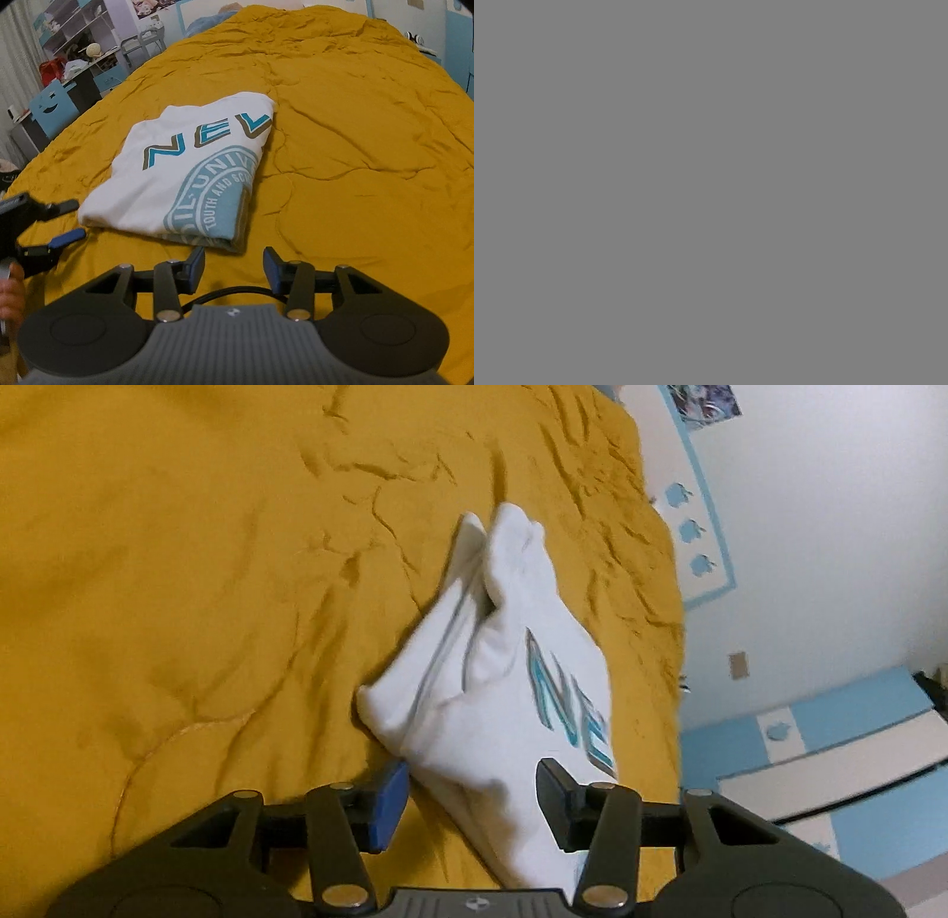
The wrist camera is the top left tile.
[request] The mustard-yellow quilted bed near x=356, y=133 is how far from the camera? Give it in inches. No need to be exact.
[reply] 11 in
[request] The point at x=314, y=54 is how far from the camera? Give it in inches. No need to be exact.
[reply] 24 in
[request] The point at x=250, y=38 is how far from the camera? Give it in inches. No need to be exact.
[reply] 37 in
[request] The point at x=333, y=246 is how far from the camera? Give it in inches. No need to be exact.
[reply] 7 in
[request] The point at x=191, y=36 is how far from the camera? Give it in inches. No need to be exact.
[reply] 43 in
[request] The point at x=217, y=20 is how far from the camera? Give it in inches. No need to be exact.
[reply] 41 in
